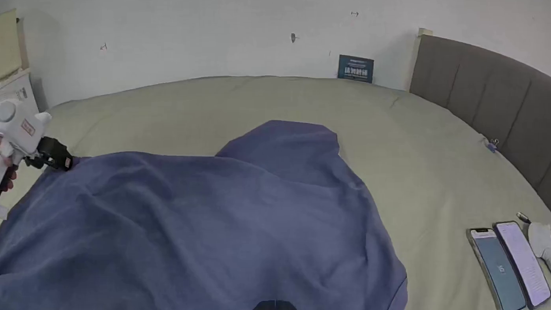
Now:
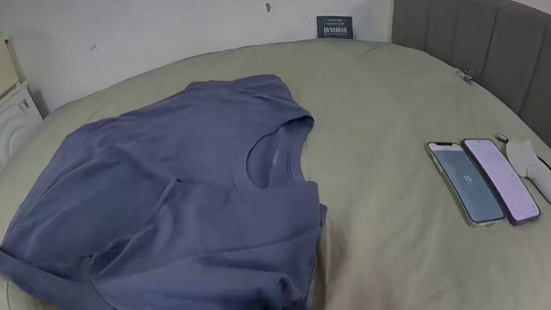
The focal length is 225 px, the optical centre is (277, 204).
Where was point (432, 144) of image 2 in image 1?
[473, 231]
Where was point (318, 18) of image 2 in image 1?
[341, 57]
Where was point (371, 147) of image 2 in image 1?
[425, 235]
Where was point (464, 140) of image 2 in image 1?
[496, 224]
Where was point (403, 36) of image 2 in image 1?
[424, 88]
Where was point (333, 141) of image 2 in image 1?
[391, 225]
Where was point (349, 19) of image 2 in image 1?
[371, 62]
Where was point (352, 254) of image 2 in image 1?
out of view
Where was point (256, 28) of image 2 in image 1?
[278, 58]
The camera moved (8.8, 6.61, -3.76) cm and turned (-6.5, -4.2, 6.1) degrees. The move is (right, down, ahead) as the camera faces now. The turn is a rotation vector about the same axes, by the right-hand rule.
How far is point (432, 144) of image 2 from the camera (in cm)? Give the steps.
Match in image 1: (473, 231)
Lens distortion: too large to triangulate
Depth by eye ≈ 27.2 cm
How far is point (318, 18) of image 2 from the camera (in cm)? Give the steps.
Match in image 1: (341, 57)
Lens distortion: too large to triangulate
Depth by eye ≈ 81.2 cm
